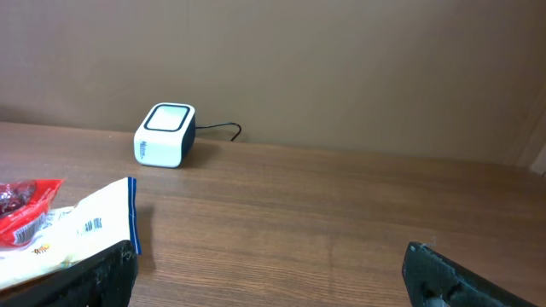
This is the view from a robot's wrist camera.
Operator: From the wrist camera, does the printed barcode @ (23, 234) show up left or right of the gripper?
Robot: left
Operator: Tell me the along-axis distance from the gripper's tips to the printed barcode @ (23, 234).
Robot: around 14.4 cm
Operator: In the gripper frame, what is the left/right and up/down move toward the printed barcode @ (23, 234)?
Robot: 25.0 cm to the left; 11.9 cm down
